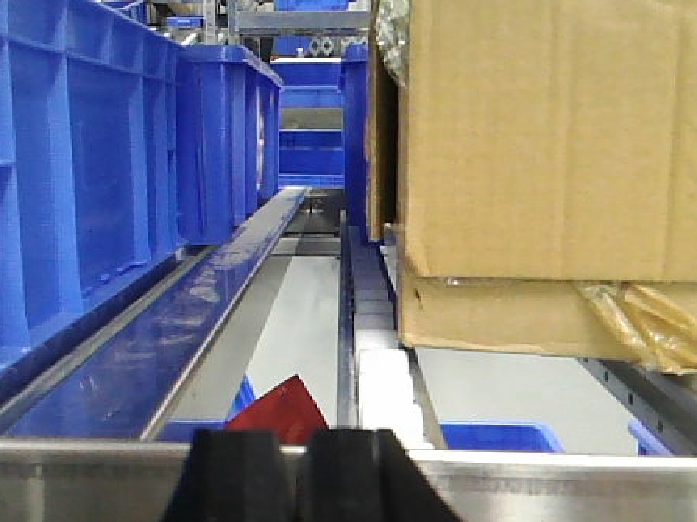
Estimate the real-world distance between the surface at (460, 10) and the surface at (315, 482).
Roughly 26.8 cm.

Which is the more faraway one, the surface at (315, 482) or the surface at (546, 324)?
The surface at (546, 324).

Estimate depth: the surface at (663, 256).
Roughly 33.3 cm.

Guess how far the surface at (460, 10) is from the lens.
Roughly 32.8 cm.

